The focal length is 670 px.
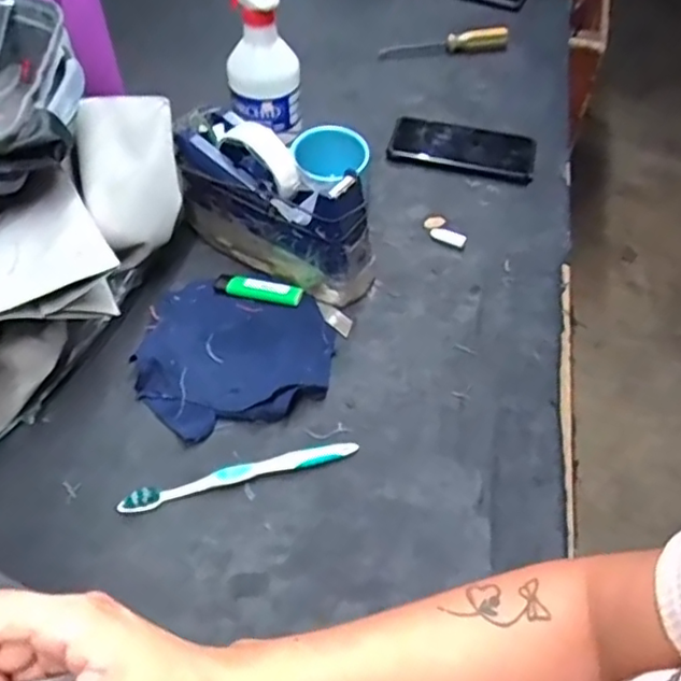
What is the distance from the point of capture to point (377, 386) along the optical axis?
566 mm

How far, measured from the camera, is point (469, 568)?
1.545ft

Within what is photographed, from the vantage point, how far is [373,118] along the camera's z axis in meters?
0.810

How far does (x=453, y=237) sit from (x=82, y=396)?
37.5 cm

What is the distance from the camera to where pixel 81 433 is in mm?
540

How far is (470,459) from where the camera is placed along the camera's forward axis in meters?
0.529

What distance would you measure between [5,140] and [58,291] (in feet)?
0.362

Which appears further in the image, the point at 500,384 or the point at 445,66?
the point at 445,66

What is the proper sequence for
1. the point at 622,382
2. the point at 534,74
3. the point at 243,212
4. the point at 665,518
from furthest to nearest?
1. the point at 622,382
2. the point at 665,518
3. the point at 534,74
4. the point at 243,212

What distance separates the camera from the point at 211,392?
55.2cm

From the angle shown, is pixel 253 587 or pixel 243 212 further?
pixel 243 212

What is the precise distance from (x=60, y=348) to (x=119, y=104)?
23.3 centimetres

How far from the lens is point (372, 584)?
46.3 centimetres

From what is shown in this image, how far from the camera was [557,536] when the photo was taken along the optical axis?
1.596 feet

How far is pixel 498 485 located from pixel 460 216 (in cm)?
30.7

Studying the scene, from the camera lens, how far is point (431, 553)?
0.476 m

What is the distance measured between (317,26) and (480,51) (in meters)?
0.394

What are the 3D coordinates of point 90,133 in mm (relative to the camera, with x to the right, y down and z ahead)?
(-228, -189, 614)

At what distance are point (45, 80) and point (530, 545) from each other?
516 millimetres

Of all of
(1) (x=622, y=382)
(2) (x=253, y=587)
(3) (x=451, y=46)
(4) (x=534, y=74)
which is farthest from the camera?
(1) (x=622, y=382)

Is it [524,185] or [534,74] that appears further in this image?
[534,74]

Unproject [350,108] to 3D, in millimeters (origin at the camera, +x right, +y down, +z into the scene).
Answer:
(12, -285, 811)

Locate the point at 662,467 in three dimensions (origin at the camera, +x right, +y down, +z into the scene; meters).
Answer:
(0.692, 0.273, 1.409)
